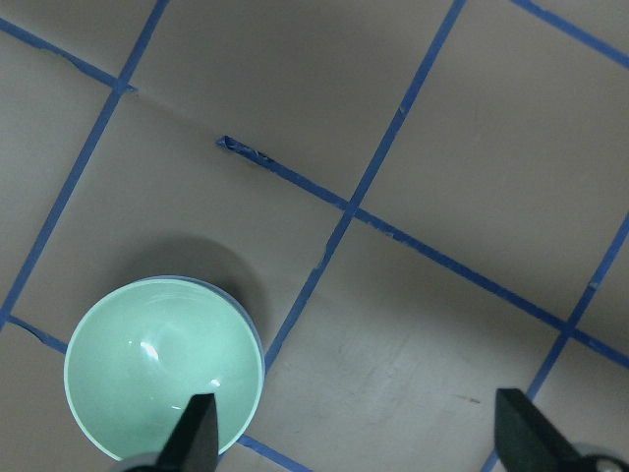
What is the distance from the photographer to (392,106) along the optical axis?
0.436m

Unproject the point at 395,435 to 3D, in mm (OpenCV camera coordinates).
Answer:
(78, 203, 462)

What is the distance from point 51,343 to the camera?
0.445 meters

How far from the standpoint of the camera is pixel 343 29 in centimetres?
43.0

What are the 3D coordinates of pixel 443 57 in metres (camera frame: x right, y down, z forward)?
(0.119, -0.170, 0.434)

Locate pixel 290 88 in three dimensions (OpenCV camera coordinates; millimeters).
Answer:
(-27, -139, 433)

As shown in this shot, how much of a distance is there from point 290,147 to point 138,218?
0.162m

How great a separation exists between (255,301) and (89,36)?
0.293m

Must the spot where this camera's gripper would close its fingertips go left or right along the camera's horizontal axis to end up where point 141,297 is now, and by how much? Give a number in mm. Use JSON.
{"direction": "left", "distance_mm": 169}

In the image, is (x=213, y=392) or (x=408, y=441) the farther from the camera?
(x=408, y=441)

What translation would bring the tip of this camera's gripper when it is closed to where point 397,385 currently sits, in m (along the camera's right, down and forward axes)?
(0.067, 0.093, 0.297)

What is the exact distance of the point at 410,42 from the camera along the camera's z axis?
0.433 metres

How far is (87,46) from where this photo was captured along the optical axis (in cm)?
42.3

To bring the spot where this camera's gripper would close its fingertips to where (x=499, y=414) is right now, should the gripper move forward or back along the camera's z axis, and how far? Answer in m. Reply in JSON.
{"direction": "back", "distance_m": 0.019}

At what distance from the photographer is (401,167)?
44.1cm

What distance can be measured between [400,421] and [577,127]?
0.340 metres

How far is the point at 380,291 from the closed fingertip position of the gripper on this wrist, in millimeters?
293

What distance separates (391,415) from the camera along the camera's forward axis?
0.460 m

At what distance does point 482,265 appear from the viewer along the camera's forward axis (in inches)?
17.73

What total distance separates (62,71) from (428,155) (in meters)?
0.354

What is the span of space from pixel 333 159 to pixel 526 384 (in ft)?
0.979

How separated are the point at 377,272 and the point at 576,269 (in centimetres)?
19.9

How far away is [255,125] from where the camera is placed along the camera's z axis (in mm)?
434
